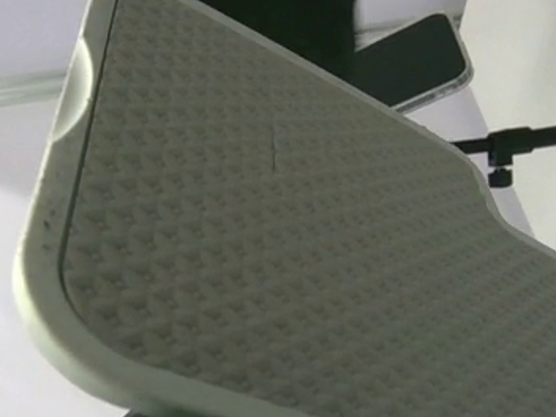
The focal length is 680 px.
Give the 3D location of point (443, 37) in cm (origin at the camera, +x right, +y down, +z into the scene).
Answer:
(11.4, -11.8, 49.4)

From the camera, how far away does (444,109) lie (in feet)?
3.167

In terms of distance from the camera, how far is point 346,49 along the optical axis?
19.9 centimetres

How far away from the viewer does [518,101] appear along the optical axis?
83.3 centimetres

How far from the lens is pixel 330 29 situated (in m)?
0.200

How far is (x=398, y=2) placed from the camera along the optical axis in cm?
99.8

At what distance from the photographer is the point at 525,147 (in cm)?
55.2

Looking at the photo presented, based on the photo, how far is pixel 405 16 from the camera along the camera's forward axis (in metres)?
1.020

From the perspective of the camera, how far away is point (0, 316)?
0.819m

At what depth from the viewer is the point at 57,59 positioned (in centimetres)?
96.7
